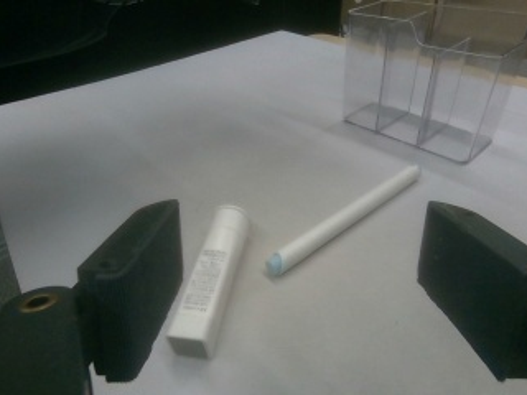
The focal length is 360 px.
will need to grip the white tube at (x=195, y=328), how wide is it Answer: It measures about 0.021 m.
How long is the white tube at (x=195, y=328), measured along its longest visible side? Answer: Roughly 0.089 m.
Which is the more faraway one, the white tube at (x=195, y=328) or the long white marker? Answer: The long white marker, it's more distant.
